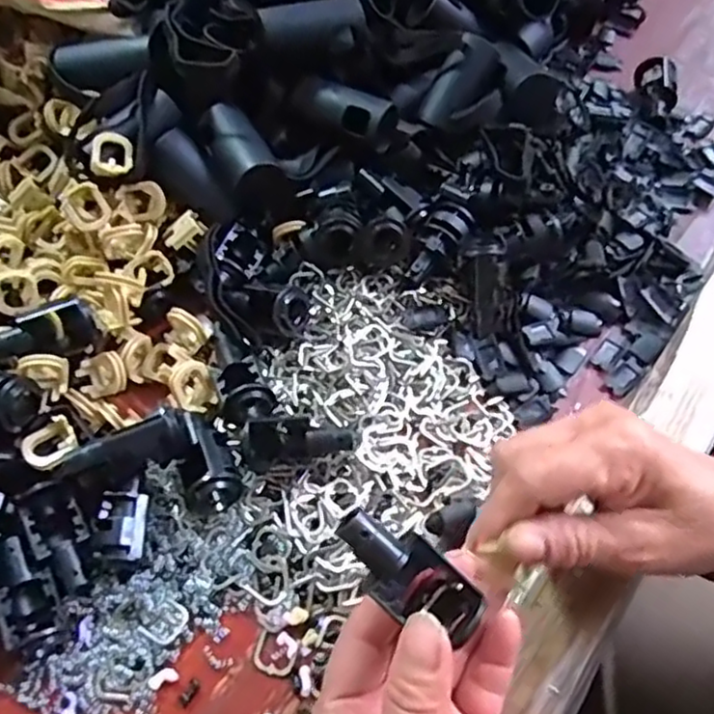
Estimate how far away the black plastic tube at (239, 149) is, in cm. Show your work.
Endpoints: (211, 106), (277, 207)
Real size ~ 7.1 cm
Size in pixels = sqrt((277 - 211)**2 + (207 - 106)**2) = 121 px
Focal length ~ 660 px
Distance from the camera = focal length * real size / size in pixels = 660 * 7.1 / 121 = 38.7 cm
